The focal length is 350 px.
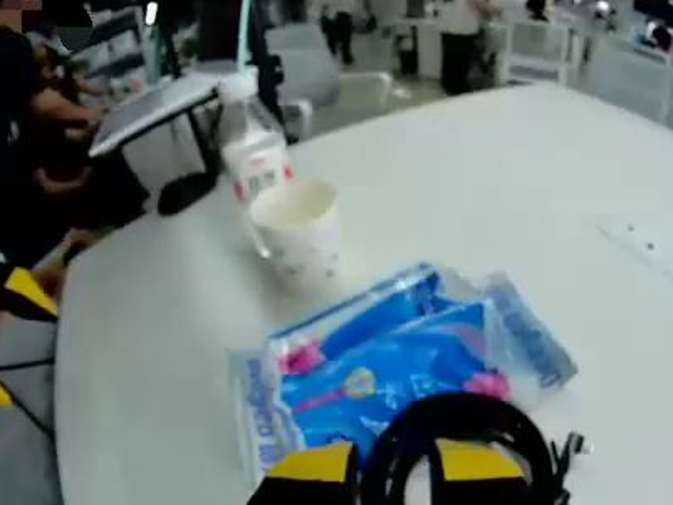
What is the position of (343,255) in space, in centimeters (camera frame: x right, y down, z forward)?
(0.6, 0.3, 33.3)

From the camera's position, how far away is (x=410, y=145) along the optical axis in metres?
0.512

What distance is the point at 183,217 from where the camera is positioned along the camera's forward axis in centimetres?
46.1

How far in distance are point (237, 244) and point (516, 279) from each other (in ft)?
0.929

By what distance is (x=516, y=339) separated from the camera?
0.198 meters

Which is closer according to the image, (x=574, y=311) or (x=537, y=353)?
(x=537, y=353)

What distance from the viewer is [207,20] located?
0.532 meters

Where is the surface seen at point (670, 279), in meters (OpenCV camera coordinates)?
(0.316, 0.017, 0.227)

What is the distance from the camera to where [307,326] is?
9.37 inches

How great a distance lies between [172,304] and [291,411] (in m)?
0.203

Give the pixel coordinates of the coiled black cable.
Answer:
(385, 499)

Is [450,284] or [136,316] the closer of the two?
[450,284]

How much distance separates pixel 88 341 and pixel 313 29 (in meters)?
1.800

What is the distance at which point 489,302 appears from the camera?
0.188 m

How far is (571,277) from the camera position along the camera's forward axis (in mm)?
259

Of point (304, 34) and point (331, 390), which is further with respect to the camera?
point (304, 34)

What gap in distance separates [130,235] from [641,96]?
1.154 m

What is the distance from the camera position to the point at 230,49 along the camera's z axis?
0.457 meters
